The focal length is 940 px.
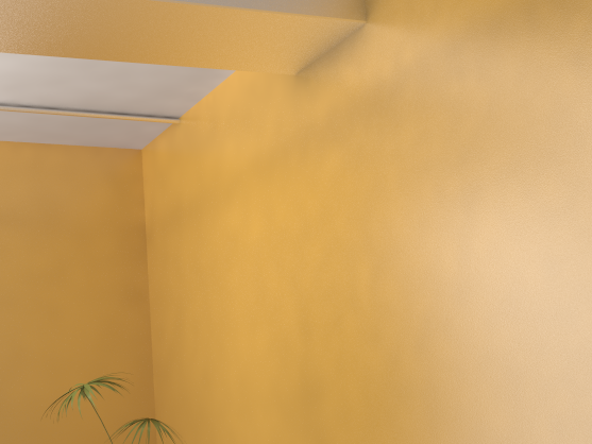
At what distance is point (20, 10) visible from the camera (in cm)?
551

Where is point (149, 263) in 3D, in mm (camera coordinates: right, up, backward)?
(-1548, -443, -9853)

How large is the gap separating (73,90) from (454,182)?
13.3 feet

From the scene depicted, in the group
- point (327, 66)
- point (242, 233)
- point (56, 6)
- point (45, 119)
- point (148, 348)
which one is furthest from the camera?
point (148, 348)

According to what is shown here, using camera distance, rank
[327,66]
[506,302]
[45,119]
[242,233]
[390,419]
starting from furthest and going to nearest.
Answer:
[45,119] → [242,233] → [327,66] → [390,419] → [506,302]

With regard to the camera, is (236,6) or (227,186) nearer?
(236,6)

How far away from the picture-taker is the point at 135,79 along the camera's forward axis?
26.5 ft

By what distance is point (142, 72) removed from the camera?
7.94 meters

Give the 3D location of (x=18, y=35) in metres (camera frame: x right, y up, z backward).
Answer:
(-1.76, 1.18, -5.86)

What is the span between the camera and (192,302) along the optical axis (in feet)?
28.9

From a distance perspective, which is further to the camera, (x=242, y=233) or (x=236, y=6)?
(x=242, y=233)

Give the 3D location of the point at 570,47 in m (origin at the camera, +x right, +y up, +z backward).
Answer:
(1.34, 0.86, -4.77)

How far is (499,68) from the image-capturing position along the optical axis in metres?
5.21

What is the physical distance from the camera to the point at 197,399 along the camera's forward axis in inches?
341

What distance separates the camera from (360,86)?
6.39 metres

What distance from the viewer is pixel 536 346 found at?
4911 mm

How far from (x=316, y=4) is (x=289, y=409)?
299cm

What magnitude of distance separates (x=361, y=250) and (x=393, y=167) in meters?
0.63

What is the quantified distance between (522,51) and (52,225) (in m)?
5.82

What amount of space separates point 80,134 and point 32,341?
214cm

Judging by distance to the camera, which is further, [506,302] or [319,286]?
[319,286]

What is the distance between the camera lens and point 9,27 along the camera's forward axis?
5719mm

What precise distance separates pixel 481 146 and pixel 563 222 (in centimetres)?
75
